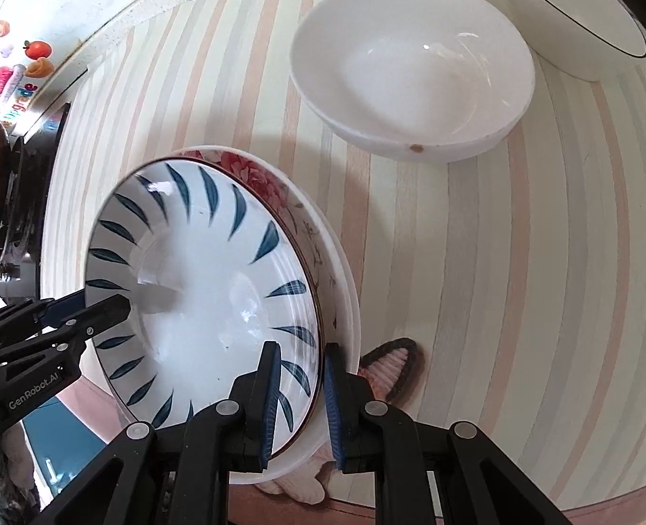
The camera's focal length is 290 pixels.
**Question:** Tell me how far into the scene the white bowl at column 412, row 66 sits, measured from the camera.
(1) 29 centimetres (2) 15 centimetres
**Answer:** (2)

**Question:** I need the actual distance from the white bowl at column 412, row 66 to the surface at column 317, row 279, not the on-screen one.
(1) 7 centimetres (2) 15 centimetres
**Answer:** (2)

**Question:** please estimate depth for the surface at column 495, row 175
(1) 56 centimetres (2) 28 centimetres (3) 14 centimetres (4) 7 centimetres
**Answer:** (3)

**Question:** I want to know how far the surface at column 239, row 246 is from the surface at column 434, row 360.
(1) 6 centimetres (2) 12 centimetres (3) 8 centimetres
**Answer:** (2)

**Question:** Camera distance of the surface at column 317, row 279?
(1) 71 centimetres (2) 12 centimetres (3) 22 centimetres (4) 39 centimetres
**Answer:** (2)

